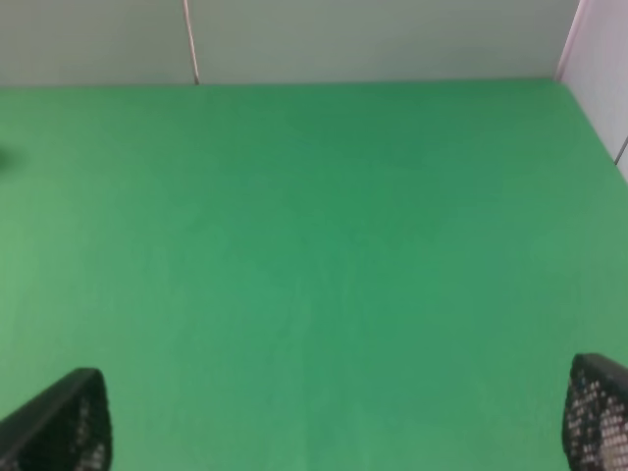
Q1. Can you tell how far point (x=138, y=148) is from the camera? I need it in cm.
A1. 58.0

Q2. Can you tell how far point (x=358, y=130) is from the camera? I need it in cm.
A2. 59.7

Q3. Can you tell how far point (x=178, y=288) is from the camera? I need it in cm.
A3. 45.3

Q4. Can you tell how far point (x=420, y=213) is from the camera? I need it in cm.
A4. 51.0

